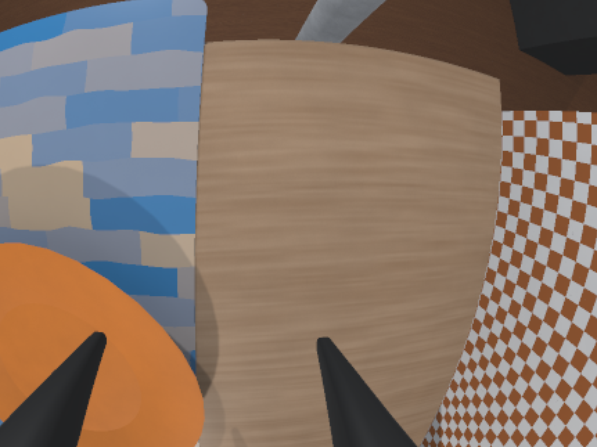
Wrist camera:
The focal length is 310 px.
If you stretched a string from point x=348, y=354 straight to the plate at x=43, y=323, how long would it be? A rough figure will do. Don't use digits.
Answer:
Two hundred twenty-five millimetres.
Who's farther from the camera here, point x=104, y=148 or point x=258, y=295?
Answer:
Point x=258, y=295.
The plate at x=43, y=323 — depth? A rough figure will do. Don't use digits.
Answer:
One hundred fifty-three millimetres.
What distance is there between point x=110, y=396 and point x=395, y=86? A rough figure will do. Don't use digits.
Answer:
Two hundred ninety-seven millimetres.
